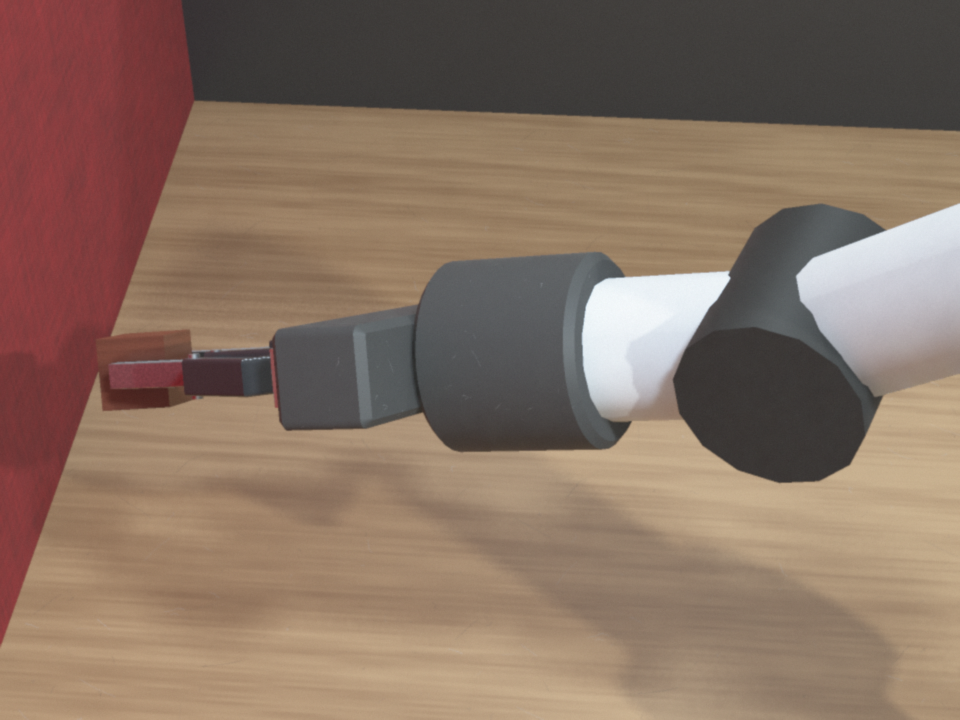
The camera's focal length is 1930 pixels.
The distance between the lens and the cube at column 141, row 351 is 760 mm.
Along the camera's viewing axis, the point at column 530, row 367 is 664 mm out.
Out of the point at column 453, row 662 and the point at column 488, row 279, closest to the camera is the point at column 488, row 279.
In this image, the depth of the point at column 291, row 242 is roughly 1094 mm.
The point at column 930, row 334 has a depth from the camera of 586 mm.
A string stretched from the point at column 399, row 405 to the point at column 530, row 367 would measure 49 mm.
The point at column 673, row 300 lies at roughly 657 mm from the camera.
